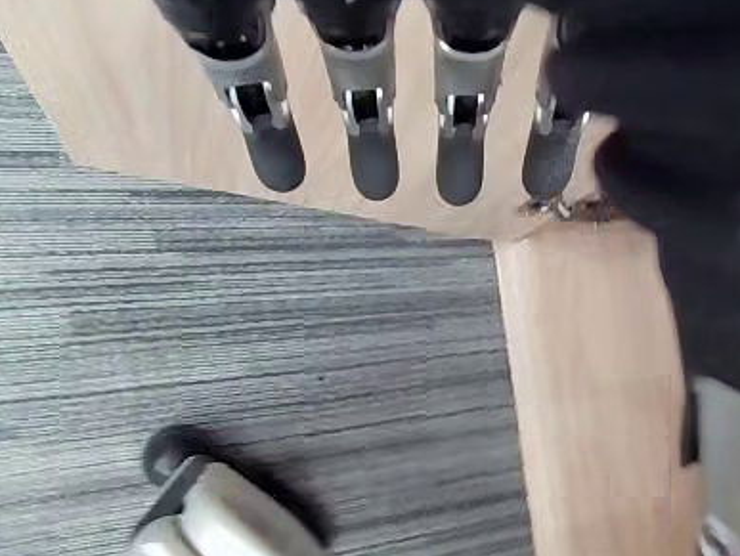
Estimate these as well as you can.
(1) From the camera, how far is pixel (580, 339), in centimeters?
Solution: It's 59.3 cm away.
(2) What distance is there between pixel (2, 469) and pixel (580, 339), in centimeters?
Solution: Close to 54.4 cm.
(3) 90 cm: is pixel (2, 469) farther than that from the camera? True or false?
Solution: false
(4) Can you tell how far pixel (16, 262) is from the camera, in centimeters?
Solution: Roughly 57.4 cm.
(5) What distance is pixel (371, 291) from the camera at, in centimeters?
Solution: I'd estimate 63.2 cm.
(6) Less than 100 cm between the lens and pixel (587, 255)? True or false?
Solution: true
